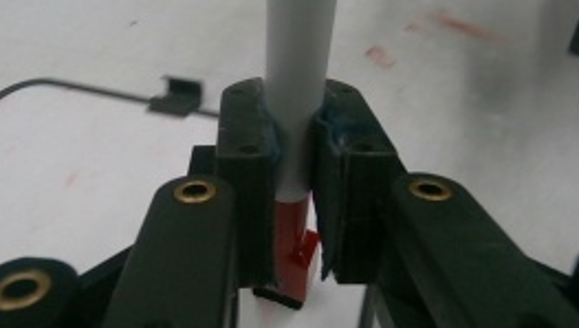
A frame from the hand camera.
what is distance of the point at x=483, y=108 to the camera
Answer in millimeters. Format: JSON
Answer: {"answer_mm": 188}
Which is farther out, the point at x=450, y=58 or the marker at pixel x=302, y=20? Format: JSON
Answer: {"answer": "point at x=450, y=58"}
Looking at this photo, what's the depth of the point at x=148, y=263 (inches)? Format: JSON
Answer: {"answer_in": 2.4}
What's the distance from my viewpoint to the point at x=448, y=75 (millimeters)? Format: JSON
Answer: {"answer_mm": 201}
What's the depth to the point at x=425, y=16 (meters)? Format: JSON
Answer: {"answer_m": 0.230}
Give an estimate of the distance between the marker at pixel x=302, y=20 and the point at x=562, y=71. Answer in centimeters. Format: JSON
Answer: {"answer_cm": 16.4}
